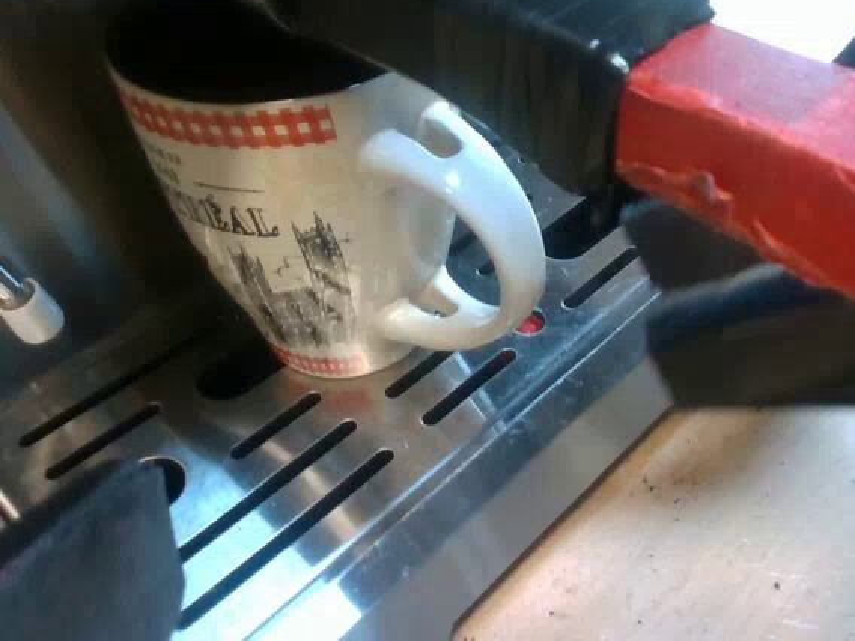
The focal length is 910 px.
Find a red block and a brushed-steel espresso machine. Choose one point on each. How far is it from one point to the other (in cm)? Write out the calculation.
Red block: at (821, 163), depth ≈ 9.9 cm
Brushed-steel espresso machine: at (352, 504), depth ≈ 23.0 cm
Difference in the image plane ≈ 9.7 cm
Depth difference = 23.0 - 9.9 = 13.1 cm
Distance = √(difference in the image plane² + depth difference²) = √(9.7² + 13.1²) = 16.3 cm
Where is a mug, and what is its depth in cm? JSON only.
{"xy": [316, 173], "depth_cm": 19.9}
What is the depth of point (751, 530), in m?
0.282
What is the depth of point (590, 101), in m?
0.115
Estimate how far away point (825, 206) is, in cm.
10.0
